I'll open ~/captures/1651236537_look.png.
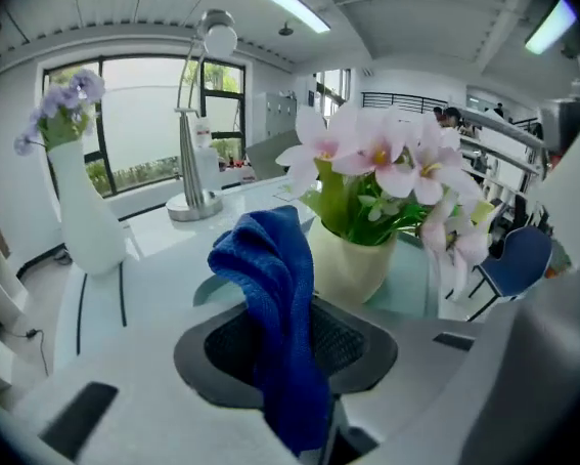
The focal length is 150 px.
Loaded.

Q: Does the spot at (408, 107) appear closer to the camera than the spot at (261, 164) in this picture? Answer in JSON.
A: {"estimate": false}
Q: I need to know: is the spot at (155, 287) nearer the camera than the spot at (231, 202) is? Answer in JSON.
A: {"estimate": true}
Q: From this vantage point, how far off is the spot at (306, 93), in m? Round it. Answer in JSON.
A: {"estimate_m": 3.3}
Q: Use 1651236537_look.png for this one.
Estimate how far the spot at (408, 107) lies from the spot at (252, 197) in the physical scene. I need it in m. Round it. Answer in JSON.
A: {"estimate_m": 9.0}
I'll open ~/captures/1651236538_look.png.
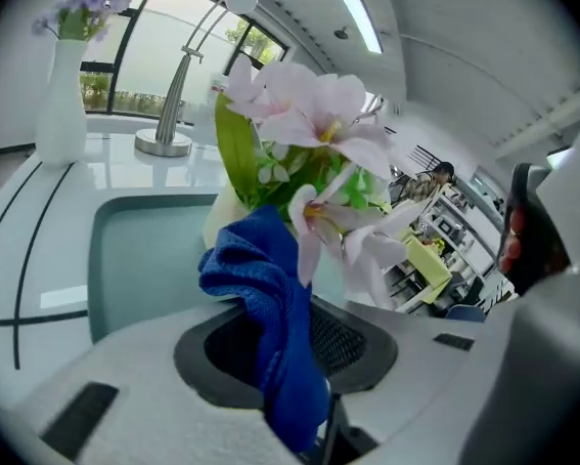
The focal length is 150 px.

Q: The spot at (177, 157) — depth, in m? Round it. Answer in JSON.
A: {"estimate_m": 0.3}
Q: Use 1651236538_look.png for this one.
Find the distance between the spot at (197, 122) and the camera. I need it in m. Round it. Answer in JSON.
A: {"estimate_m": 1.6}
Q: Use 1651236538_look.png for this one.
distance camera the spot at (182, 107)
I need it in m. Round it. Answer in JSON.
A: {"estimate_m": 1.7}
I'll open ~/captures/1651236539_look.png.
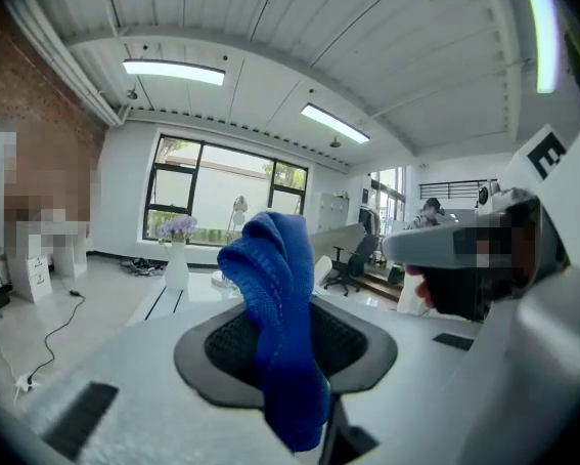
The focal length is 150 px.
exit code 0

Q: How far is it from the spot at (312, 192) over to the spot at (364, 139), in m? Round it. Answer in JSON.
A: {"estimate_m": 1.8}
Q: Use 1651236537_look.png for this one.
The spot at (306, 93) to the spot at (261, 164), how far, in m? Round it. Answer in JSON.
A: {"estimate_m": 3.0}
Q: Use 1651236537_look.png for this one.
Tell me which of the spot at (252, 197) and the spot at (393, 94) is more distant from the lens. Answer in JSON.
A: {"estimate": "spot at (393, 94)"}
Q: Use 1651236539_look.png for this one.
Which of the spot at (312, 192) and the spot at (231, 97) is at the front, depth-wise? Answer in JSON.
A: {"estimate": "spot at (231, 97)"}
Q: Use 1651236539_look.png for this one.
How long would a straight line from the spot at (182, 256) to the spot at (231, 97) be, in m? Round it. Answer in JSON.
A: {"estimate_m": 2.5}
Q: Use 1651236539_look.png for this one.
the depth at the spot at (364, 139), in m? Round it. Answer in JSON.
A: {"estimate_m": 2.0}
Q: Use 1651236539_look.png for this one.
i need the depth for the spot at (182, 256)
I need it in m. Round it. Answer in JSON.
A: {"estimate_m": 0.6}
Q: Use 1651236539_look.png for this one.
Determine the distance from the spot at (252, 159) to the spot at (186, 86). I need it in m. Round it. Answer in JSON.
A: {"estimate_m": 2.0}
